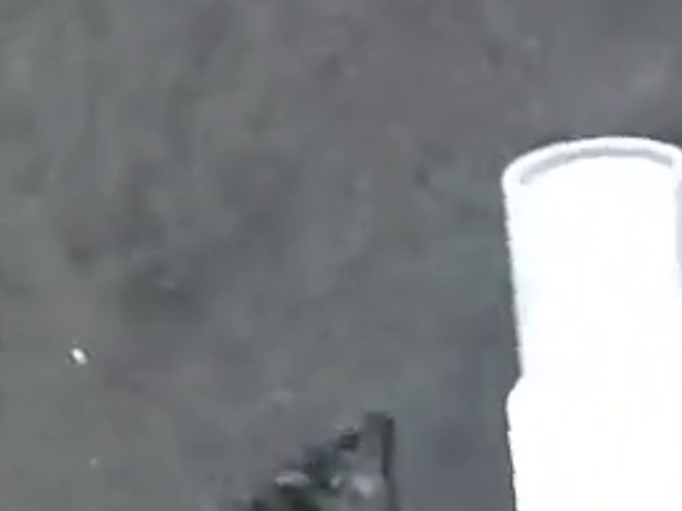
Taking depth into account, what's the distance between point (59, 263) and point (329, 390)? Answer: Estimated: 3.1 cm.
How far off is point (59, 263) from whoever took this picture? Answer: The camera is 13.0 cm from point (59, 263).
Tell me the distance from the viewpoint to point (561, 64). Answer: About 11.3 cm from the camera.
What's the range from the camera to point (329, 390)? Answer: 13.2 cm or so.
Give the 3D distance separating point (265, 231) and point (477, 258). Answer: I get 2.2 cm.
